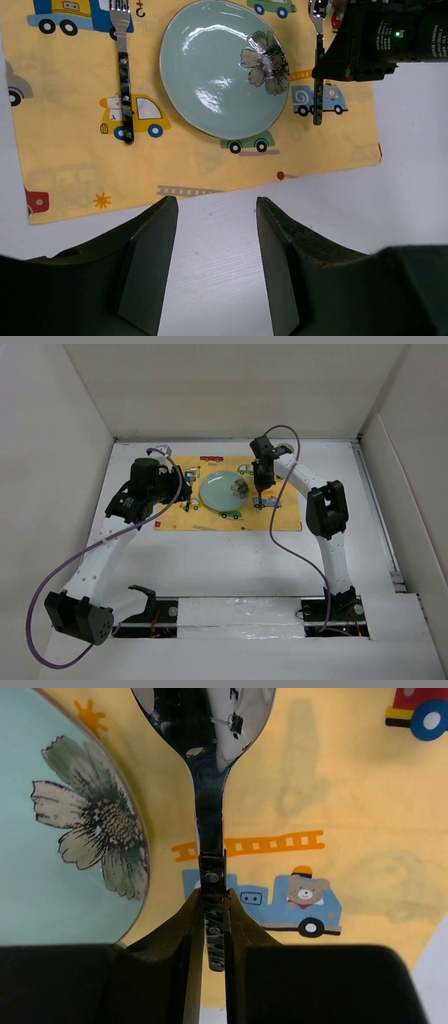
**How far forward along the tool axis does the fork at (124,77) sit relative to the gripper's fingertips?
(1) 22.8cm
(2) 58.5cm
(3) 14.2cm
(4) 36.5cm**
(1) 22.8cm

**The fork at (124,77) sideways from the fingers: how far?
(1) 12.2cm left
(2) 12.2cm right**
(1) 12.2cm left

